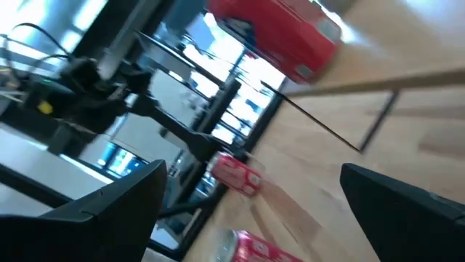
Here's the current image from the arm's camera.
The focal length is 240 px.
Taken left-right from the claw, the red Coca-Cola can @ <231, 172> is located 2.5 centimetres to the left.
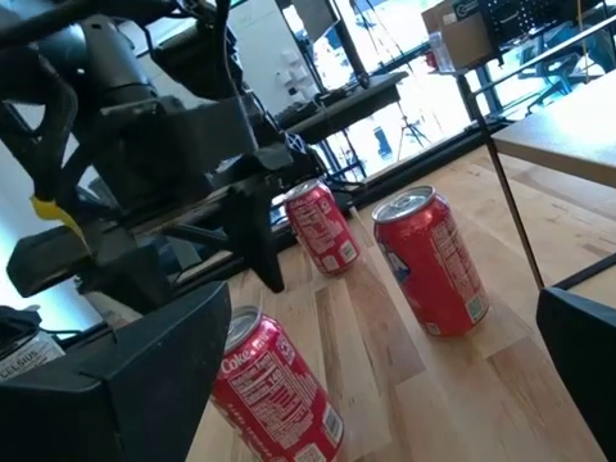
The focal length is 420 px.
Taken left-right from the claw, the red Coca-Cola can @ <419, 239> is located 3.8 centimetres to the right.
